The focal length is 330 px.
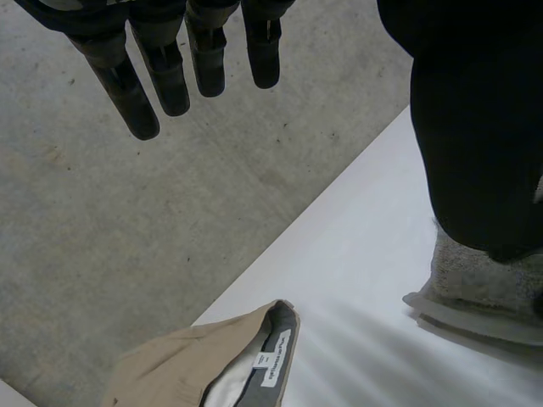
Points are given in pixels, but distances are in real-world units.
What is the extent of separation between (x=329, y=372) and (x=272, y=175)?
0.486 m

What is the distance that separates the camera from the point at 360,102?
2.589ft

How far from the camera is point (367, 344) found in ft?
0.935

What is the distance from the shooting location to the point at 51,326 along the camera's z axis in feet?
1.962

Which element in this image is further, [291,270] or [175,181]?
[175,181]

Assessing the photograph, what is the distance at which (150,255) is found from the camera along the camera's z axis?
64.9cm

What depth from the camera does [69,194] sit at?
60.6 centimetres

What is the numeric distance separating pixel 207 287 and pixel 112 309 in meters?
0.181

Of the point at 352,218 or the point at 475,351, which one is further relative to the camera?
the point at 352,218

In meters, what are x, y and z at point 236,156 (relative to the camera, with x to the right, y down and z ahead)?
(-0.076, -0.105, 0.700)

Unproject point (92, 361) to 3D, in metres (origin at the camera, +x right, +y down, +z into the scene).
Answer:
(-0.336, 0.292, 0.619)

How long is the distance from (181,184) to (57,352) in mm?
381

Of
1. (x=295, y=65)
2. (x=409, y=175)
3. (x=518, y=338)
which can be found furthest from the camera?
(x=295, y=65)

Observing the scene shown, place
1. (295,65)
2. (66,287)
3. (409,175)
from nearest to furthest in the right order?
(409,175), (66,287), (295,65)

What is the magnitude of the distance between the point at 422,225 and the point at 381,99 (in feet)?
1.757

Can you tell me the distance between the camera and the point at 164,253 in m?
0.656

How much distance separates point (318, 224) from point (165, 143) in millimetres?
337

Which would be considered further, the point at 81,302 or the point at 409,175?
the point at 81,302

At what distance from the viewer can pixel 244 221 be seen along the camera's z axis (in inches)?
27.77

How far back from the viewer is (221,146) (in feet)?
2.266

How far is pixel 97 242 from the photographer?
0.620 metres

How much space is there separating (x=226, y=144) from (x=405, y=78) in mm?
487

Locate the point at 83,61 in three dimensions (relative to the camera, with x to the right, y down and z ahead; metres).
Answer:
(-0.350, -0.269, 0.612)
